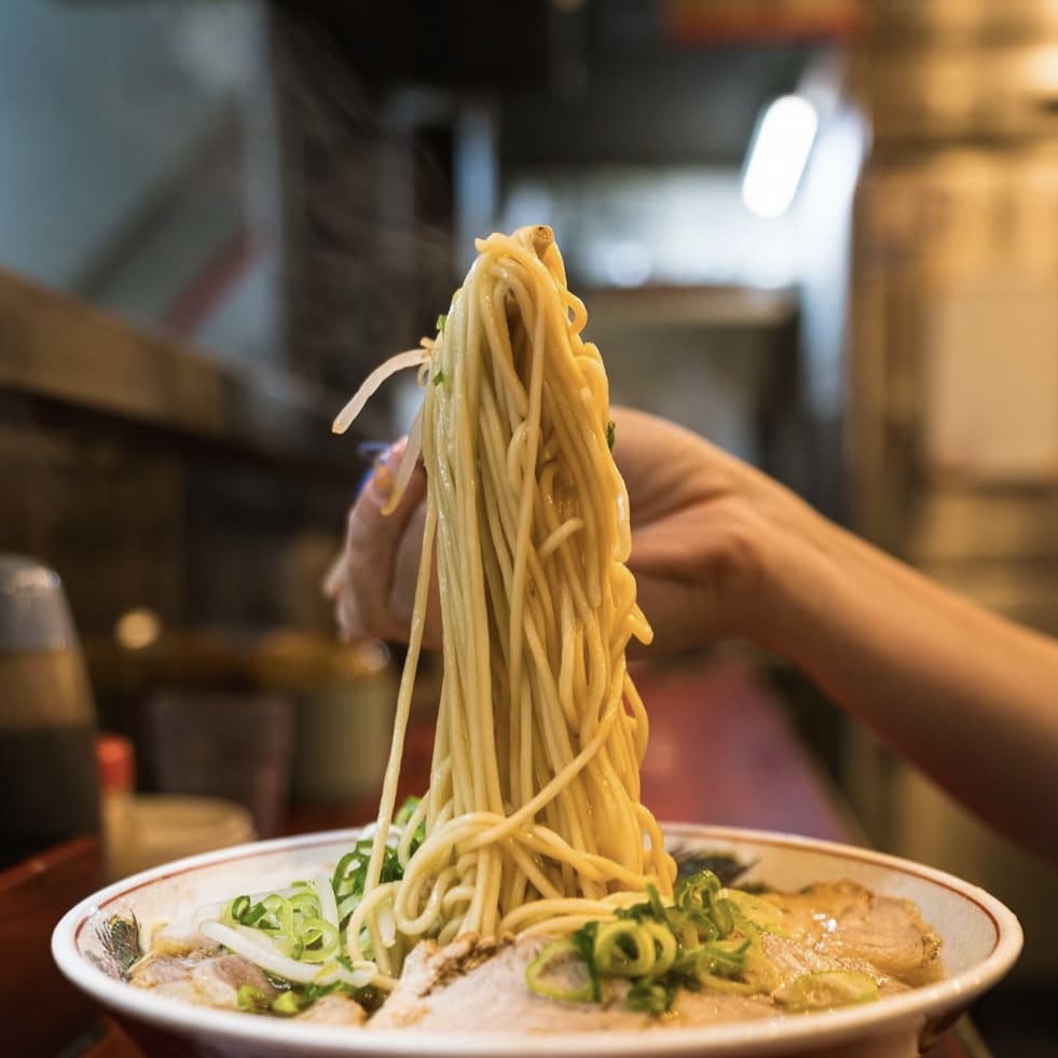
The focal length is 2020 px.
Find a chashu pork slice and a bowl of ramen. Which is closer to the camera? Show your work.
Chashu pork slice: at (510, 999), depth ~ 44.3 cm
Bowl of ramen: at (530, 921), depth ~ 49.5 cm
Compare the depths: 44.3 < 49.5
Closer: chashu pork slice
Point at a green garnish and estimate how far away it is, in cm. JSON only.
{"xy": [650, 948], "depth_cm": 44.7}
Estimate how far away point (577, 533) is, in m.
0.511
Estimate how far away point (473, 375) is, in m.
0.495
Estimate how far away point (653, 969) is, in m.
0.446
